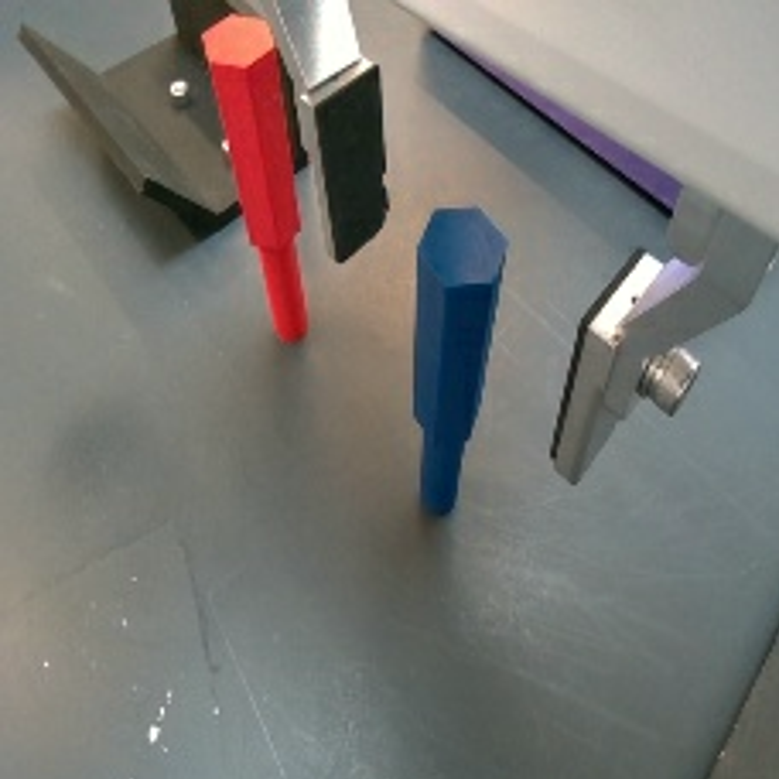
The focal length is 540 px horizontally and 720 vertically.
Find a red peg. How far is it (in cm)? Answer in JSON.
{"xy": [240, 52], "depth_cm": 15.9}
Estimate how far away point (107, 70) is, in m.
0.318
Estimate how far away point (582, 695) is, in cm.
18.7
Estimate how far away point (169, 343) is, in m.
0.239
